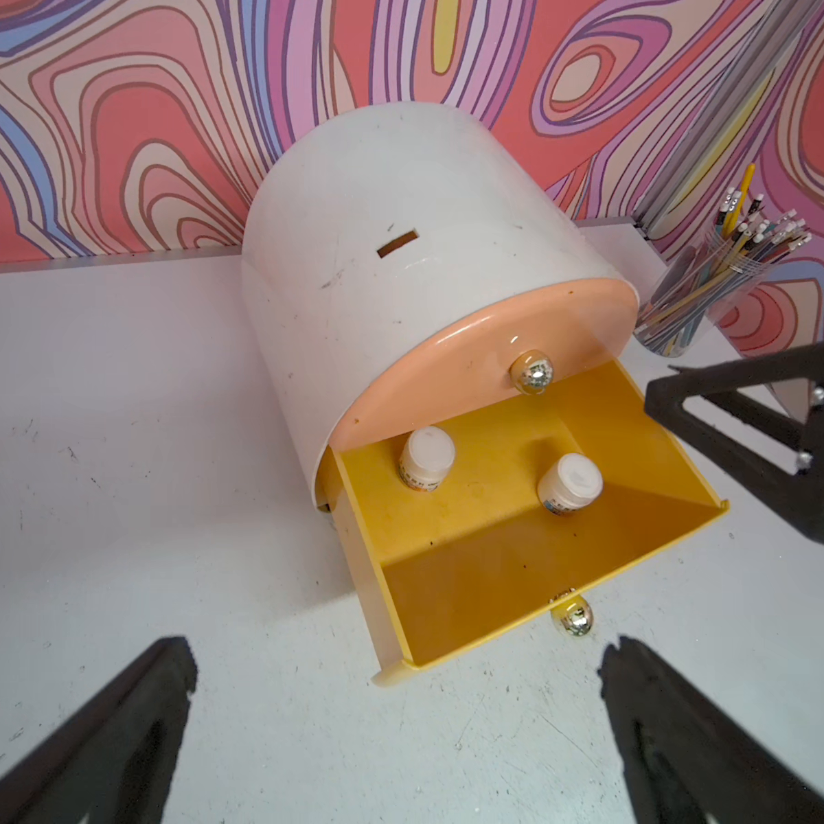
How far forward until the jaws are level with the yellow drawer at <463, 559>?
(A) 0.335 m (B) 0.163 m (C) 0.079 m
(B)
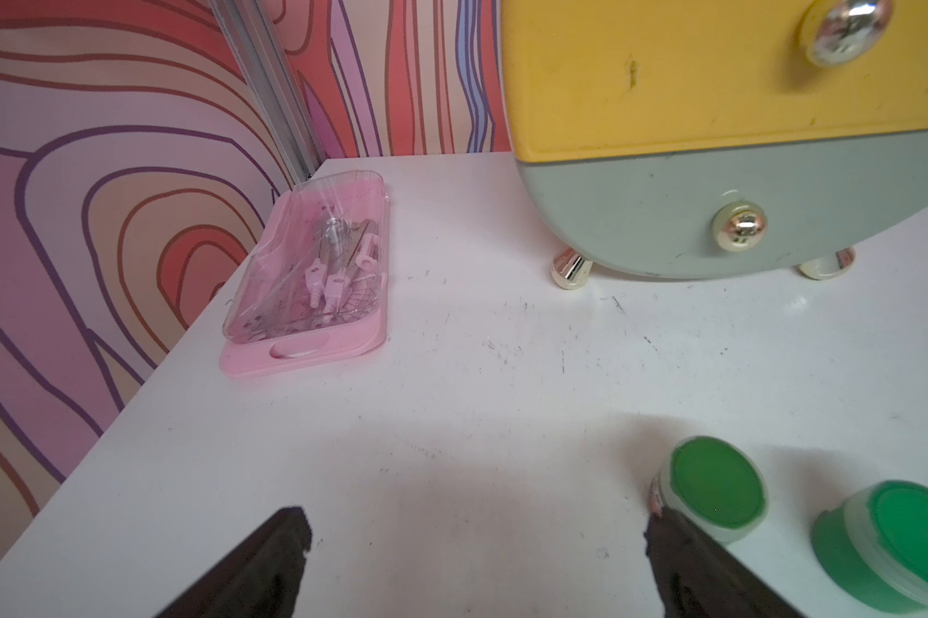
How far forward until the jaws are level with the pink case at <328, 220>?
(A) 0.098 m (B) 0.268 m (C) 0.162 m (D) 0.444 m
(B)
